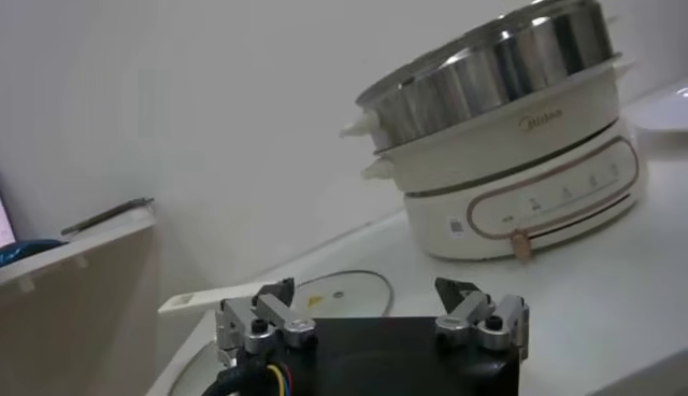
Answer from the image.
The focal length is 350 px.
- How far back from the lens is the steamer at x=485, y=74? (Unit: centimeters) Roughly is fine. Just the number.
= 31
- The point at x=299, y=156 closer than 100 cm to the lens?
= Yes.
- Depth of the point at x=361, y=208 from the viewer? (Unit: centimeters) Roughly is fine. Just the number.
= 77
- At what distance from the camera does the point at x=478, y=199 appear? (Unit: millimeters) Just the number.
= 343
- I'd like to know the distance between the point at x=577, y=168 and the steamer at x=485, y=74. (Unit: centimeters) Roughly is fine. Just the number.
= 12
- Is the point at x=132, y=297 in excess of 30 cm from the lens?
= Yes.
